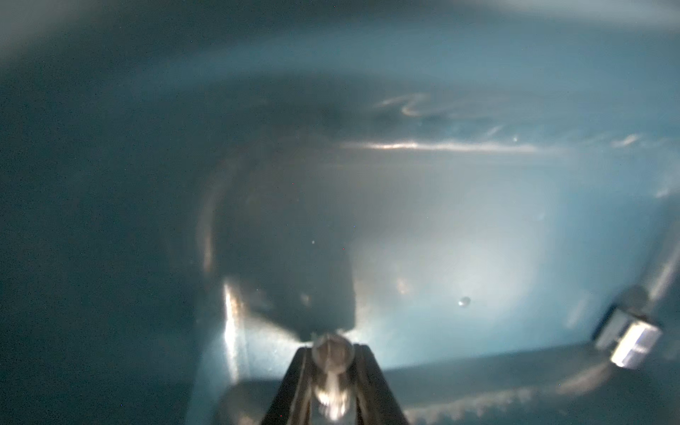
[request] What is the fingertip distance to the small socket located at <331, 368>, in centimeters?
[reply] That's about 1.4 centimeters.
